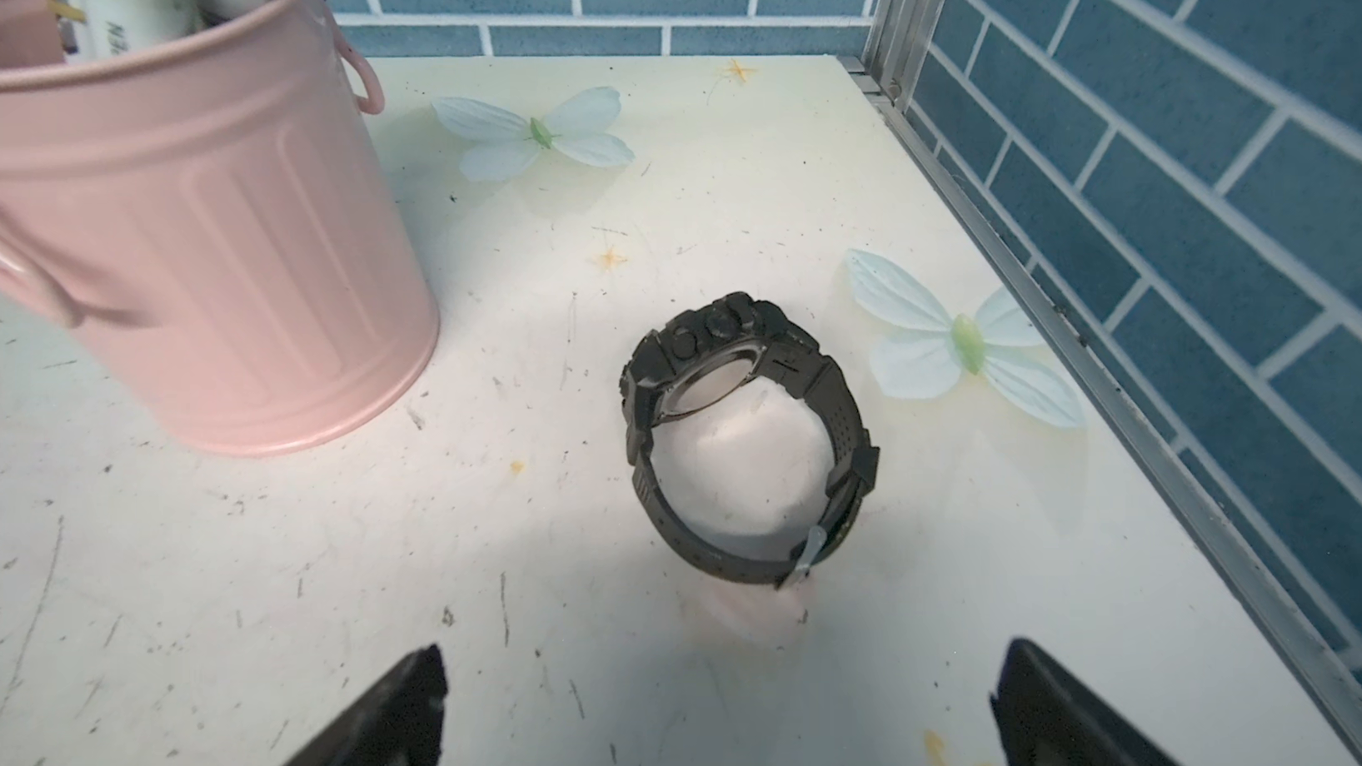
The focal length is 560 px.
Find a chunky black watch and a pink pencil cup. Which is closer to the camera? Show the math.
Chunky black watch: pixel (732, 335), depth ≈ 17.4 cm
Pink pencil cup: pixel (160, 192), depth ≈ 12.3 cm
Compare the depths: 12.3 < 17.4
Closer: pink pencil cup
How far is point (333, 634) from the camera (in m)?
0.154
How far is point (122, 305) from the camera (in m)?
0.136
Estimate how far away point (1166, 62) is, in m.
0.266
